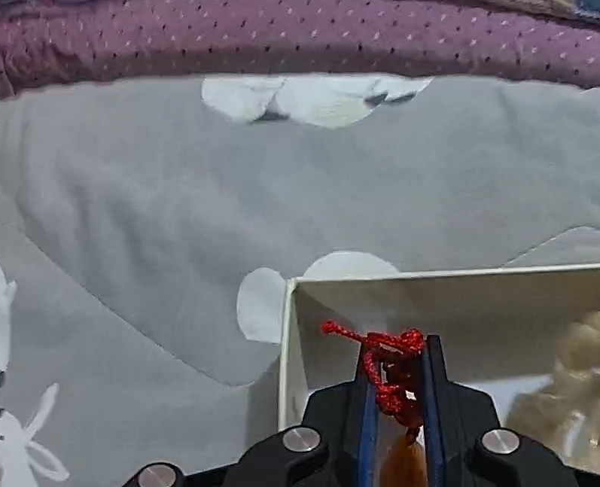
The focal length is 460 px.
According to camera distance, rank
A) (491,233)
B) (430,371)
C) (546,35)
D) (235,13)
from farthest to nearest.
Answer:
(235,13) > (546,35) > (491,233) > (430,371)

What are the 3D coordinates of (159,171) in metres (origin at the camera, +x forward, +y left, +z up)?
(0.190, 0.061, 0.030)

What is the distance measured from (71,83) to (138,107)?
2.614 feet

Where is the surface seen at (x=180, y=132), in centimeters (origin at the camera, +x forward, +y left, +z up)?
(20.2, 5.5, 4.9)

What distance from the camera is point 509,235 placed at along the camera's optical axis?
16.1 cm

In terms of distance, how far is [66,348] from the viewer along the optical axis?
15.7 centimetres

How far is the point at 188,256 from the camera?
0.549 ft

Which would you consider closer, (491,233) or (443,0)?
(491,233)

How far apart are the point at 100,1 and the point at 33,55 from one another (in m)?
0.182

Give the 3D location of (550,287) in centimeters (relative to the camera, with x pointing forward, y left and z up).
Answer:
(11.8, -7.1, -1.3)

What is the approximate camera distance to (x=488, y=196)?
0.170 metres

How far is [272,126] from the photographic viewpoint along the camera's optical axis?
0.196 meters

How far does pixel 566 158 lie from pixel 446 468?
0.159m

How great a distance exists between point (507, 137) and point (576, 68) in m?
0.626

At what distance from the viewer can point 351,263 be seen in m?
0.161

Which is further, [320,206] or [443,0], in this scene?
[443,0]

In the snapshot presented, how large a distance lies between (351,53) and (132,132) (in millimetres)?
591

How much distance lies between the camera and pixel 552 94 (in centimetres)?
19.2

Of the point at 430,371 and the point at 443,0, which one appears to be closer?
the point at 430,371

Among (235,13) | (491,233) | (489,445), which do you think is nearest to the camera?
(489,445)

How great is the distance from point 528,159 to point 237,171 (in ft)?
0.397

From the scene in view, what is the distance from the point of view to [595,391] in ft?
0.346

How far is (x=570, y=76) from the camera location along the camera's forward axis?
0.640m
